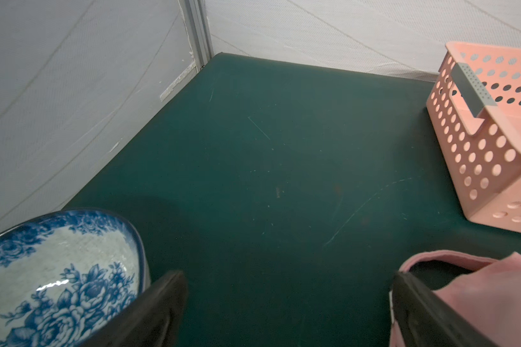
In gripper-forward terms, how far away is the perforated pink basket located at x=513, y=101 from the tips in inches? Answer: 9.3
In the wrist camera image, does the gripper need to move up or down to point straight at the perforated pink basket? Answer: up
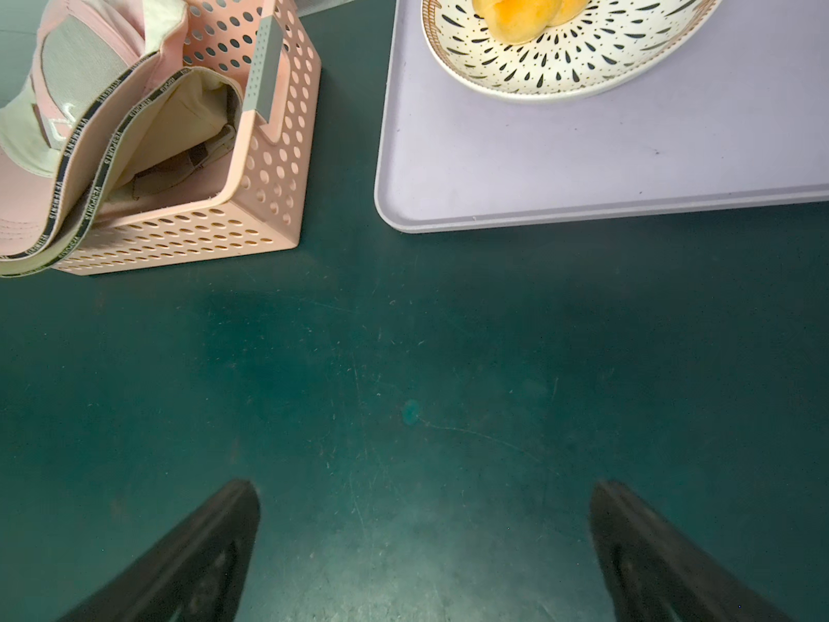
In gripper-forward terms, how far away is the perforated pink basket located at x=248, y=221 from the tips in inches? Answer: 7.4
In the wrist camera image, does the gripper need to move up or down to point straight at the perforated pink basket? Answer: up
